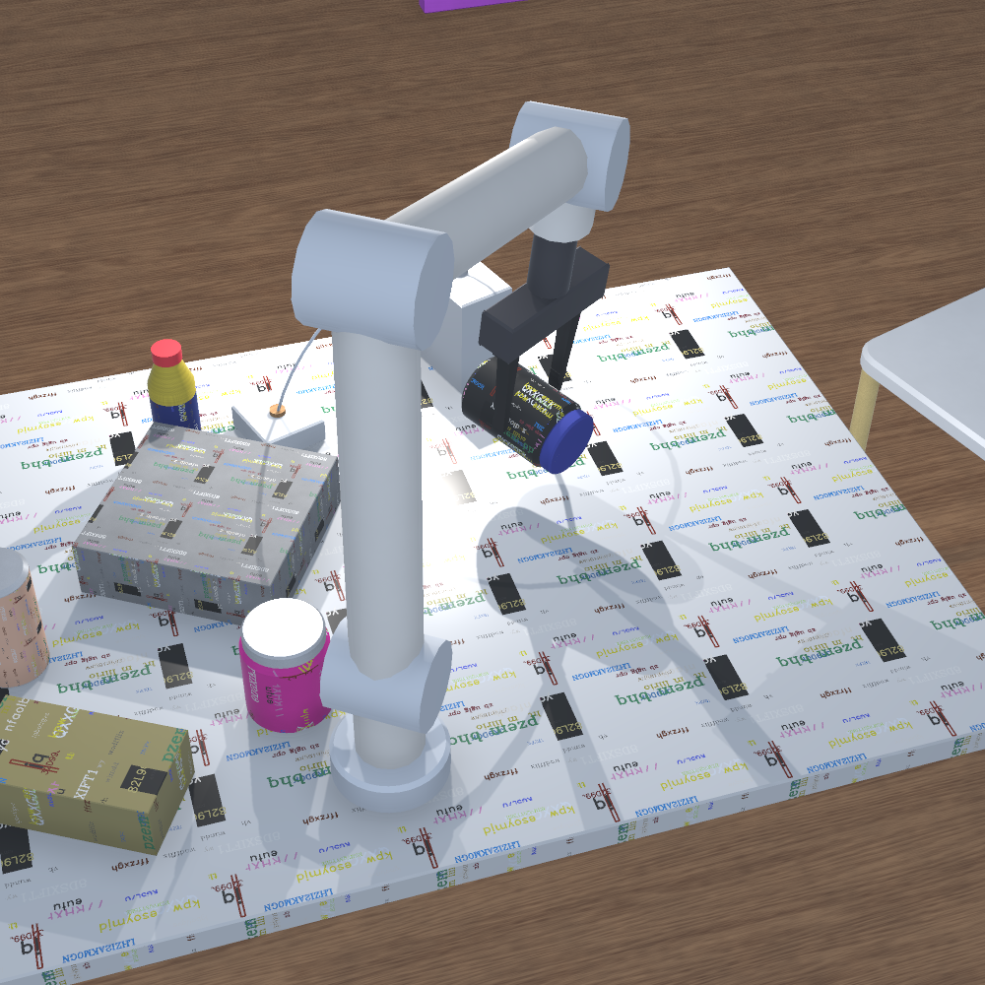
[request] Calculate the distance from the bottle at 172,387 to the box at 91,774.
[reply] about 0.46 meters
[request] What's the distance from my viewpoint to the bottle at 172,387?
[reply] about 1.69 meters
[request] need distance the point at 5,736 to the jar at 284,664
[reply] about 0.24 meters
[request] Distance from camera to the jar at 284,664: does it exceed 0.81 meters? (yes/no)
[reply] yes
